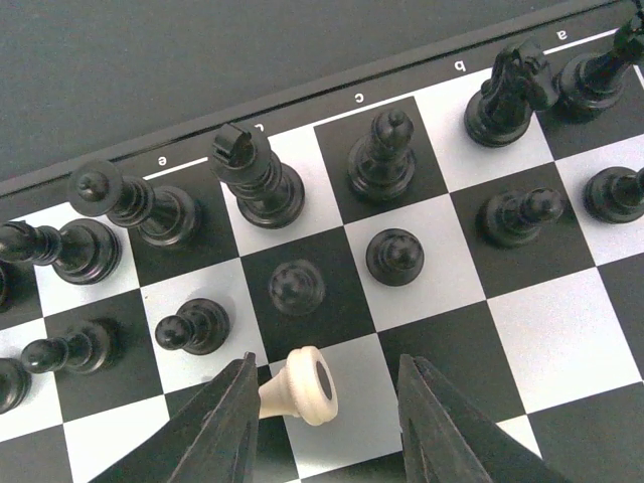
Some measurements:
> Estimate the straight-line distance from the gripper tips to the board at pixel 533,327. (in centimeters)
Around 5.8 cm, I'd say.
